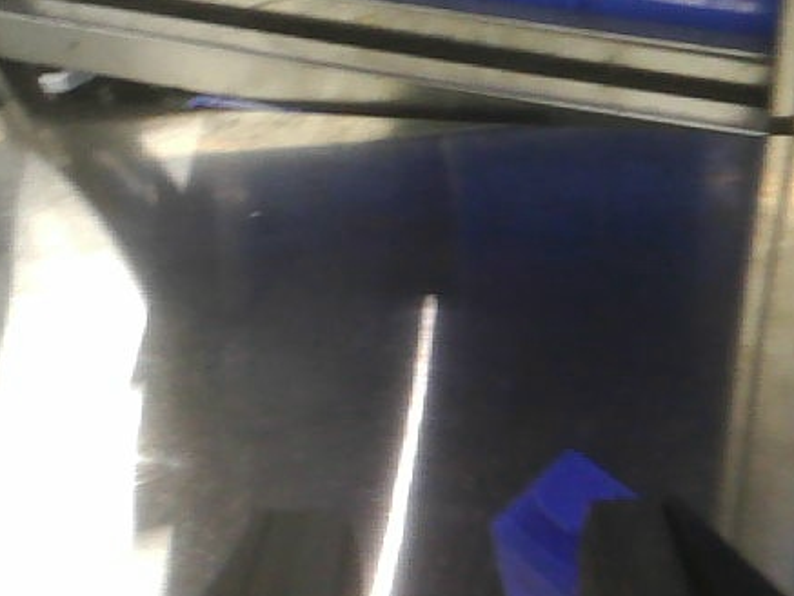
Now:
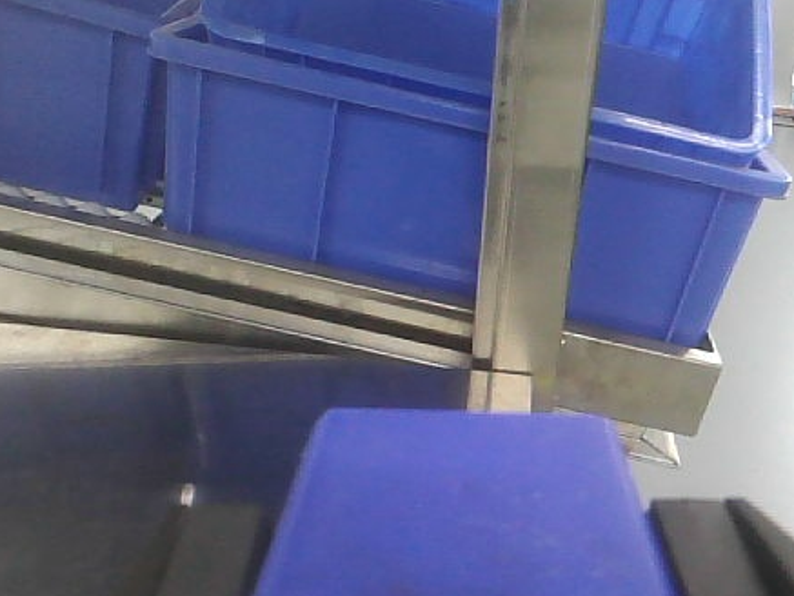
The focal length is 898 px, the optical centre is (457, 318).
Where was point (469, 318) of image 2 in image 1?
[766, 65]
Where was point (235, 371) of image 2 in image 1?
[499, 155]
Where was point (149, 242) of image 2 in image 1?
[390, 6]
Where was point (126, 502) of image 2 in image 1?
[414, 321]
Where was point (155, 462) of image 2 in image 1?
[435, 273]
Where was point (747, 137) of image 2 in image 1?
out of view
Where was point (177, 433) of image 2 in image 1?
[451, 237]
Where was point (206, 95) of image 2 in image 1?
out of view
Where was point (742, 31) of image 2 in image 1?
out of view
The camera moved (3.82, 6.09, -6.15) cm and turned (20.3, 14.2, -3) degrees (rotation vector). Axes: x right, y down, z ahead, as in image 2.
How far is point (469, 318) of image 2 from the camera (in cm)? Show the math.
In image 1: (766, 65)
Lens distortion: small
With the camera's turn undone = (766, 65) rotated by (-20.3, -14.2, 3) degrees = (528, 405)
Parallax in y = 405 - 318 = 87 px
Pixels from centre = 405 - 318 = 87 px
Depth = (focal length · move down - pixels from centre · move ahead) / parallax = (898 · 6.09 - 87 · (-6.15)) / 87 = (5468.82 - (-535.05)) / 87 = 6003.87 / 87 = 69.0 cm
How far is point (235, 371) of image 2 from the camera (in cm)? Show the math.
In image 1: (499, 155)
Lens distortion: small
With the camera's turn undone = (499, 155) rotated by (-20.3, -14.2, 3) degrees = (272, 474)
Parallax in y = 474 - 371 = 103 px
Pixels from centre = 474 - 318 = 156 px
Depth = (focal length · move down - pixels from centre · move ahead) / parallax = (898 · 6.09 - 156 · (-6.15)) / 103 = (5468.82 - (-959.4)) / 103 = 6428.22 / 103 = 62.4 cm
